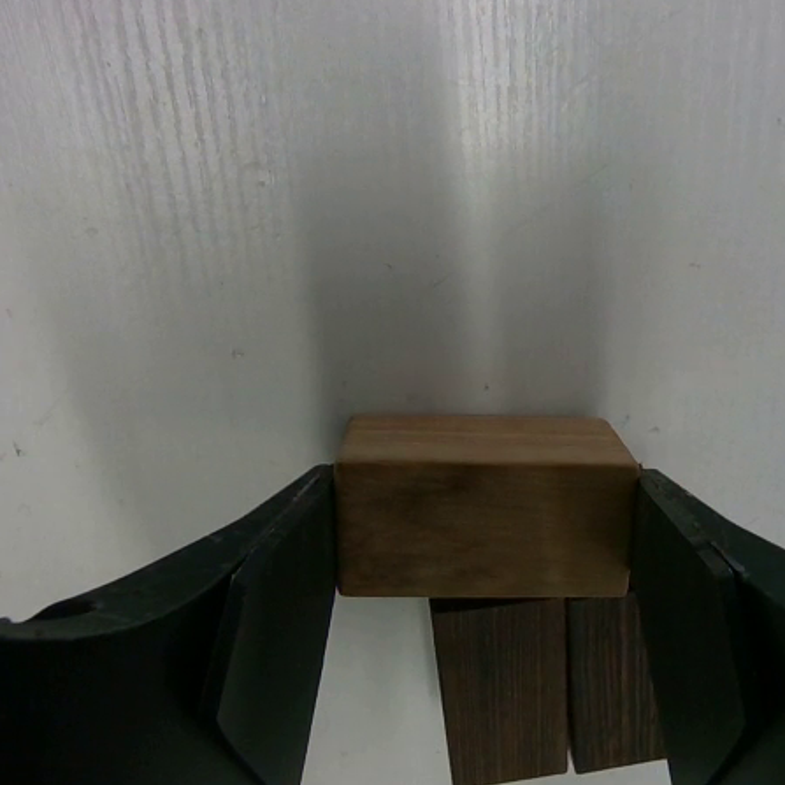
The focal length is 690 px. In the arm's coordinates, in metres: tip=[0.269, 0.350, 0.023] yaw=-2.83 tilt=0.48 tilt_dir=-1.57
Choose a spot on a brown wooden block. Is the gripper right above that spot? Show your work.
Brown wooden block: at (457, 506)
Going straight down, the gripper lands at: (483, 481)
Gap right in the image ≈ -0.008 m
Gap up in the image ≈ 0.002 m
Image right, in the arm's axes = (cos(yaw), sin(yaw)) = (cos(-2.83), sin(-2.83)) = (-0.952, -0.307)
Image up, in the arm's axes = (-sin(yaw), cos(yaw)) = (0.307, -0.952)
Move = gap right · image right + gap up · image up = -0.008 · (-0.952, -0.307) + 0.002 · (0.307, -0.952) = (0.008, 0.001) m
Target = tip + move = (0.269, 0.350) + (0.008, 0.001) = (0.277, 0.351) m
Length of the move = √(0.008² + 0.001²) = 0.008 m
Lined up (within 0.02 m)? 0.008 < 0.02, so yes
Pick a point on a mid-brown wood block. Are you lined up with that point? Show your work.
Mid-brown wood block: at (617, 729)
Going straight down, the gripper lands at: (483, 481)
Gap right in the image ≈ 0.030 m
Gap up in the image ≈ -0.069 m
Image right, in the arm's axes = (cos(yaw), sin(yaw)) = (cos(-2.83), sin(-2.83)) = (-0.952, -0.307)
Image up, in the arm's axes = (-sin(yaw), cos(yaw)) = (0.307, -0.952)
Move = gap right · image right + gap up · image up = 0.030 · (-0.952, -0.307) + (-0.069) · (0.307, -0.952) = (-0.050, 0.056) m
Target = tip + move = (0.269, 0.350) + (-0.050, 0.056) = (0.219, 0.406) m
Length of the move = √((-0.050)² + 0.056²) = 0.075 m
Lined up (within 0.02 m)? 0.075 ≥ 0.02, so no
